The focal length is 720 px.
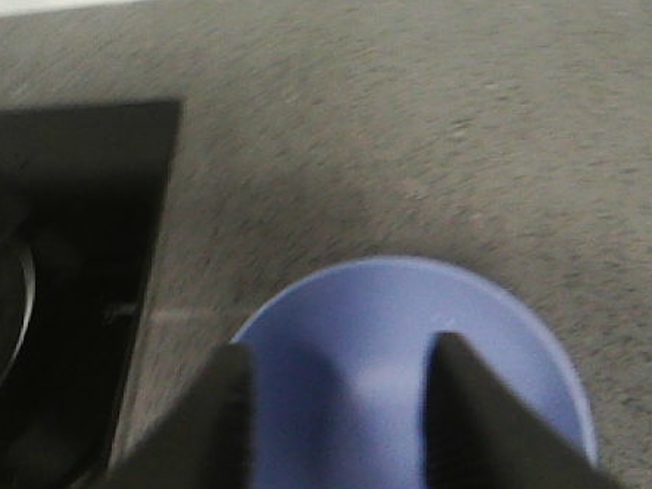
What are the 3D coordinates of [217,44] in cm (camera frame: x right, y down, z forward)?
(-7.6, -14.0, 49.9)

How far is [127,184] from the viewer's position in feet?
1.465

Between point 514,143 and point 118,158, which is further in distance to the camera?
point 118,158

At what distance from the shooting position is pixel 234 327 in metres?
0.389

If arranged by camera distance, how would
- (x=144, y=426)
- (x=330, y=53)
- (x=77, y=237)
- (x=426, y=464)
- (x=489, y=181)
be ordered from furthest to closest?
1. (x=330, y=53)
2. (x=77, y=237)
3. (x=489, y=181)
4. (x=144, y=426)
5. (x=426, y=464)

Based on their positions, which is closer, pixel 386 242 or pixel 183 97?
pixel 386 242

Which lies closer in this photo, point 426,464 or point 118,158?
point 426,464

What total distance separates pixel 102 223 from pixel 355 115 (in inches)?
6.55

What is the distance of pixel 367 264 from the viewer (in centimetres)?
31.7

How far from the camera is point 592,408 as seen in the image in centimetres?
33.4

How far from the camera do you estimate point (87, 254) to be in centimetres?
42.6

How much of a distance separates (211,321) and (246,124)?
0.135 metres

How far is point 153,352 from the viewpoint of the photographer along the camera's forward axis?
391 mm

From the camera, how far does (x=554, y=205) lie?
1.269ft

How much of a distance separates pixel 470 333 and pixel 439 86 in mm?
186

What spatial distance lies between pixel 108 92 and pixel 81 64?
0.131 feet

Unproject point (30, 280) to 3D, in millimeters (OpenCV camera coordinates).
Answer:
(-167, 20, 416)

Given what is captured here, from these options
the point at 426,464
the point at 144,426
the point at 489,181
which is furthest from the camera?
the point at 489,181

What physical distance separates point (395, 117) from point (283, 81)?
8.3cm

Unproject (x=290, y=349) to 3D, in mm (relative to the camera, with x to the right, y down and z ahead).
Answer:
(-16, 47, 329)

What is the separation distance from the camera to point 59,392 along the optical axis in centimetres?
38.5

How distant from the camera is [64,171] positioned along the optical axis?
1.514 feet

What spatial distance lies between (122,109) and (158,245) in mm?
111
